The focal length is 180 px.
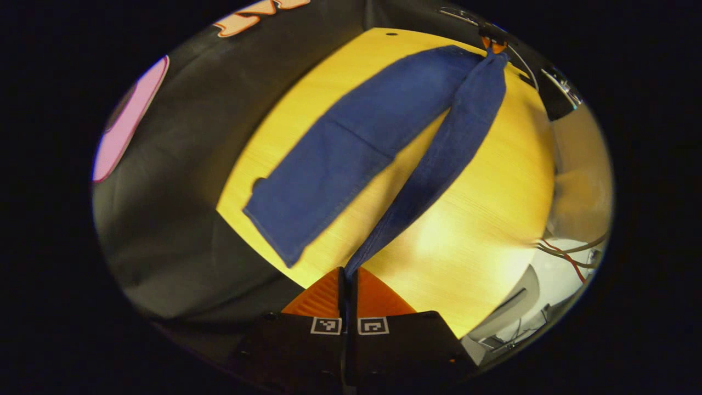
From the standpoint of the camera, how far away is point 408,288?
0.247 metres

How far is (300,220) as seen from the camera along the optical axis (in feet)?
0.998

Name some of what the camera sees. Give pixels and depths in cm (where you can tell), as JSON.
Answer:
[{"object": "yellow counter", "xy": [493, 219], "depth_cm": 21.1}, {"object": "jeans", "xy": [351, 142]}]

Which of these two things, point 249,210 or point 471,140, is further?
point 249,210

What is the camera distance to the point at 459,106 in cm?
21.6

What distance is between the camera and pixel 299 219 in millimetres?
305

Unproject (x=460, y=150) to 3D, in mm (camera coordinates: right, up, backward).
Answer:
(168, 88, -219)

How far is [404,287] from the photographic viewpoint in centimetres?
24.9

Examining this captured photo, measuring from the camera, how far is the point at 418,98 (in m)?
0.244

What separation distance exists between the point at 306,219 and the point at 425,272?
8.87 inches

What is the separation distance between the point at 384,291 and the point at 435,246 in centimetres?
17.5

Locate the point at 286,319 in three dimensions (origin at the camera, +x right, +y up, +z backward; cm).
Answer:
(-3.1, -6.5, -6.3)

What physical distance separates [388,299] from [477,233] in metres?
0.218

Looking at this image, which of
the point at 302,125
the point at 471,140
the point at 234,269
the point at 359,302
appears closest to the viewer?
the point at 359,302

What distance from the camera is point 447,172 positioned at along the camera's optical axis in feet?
0.735

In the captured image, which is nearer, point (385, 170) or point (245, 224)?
point (385, 170)

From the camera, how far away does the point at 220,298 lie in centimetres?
42.1

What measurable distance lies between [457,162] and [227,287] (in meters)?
0.816
